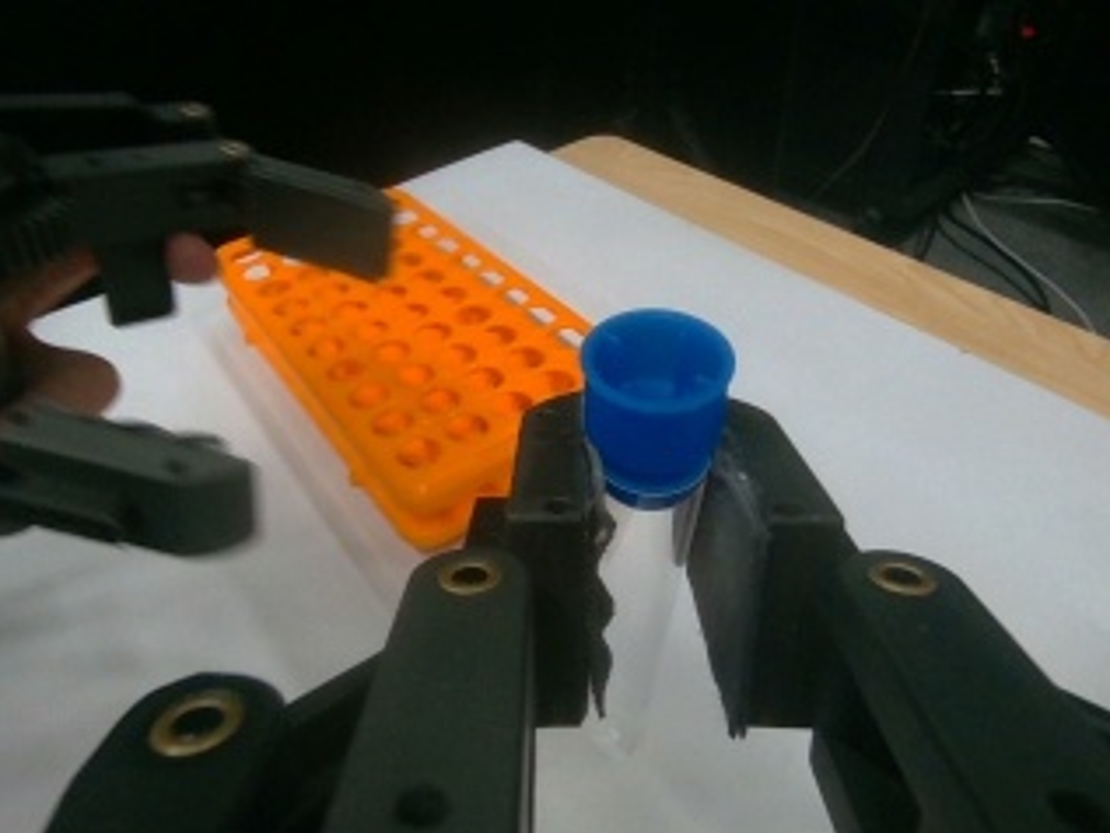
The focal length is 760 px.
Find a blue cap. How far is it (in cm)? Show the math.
Position in the image: (656, 355)
Edges: (658, 309), (658, 505)
Size in the image = 505 − 309 = 196 px
Real size ≈ 2.1 cm
Depth = focal length × real size ÷ size in the image = 760 × 2.1 ÷ 196 = 8.1 cm
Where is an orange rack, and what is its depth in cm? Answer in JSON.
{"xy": [414, 358], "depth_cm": 34.8}
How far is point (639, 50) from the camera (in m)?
1.53
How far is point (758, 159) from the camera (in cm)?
158.2
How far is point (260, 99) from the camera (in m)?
1.01
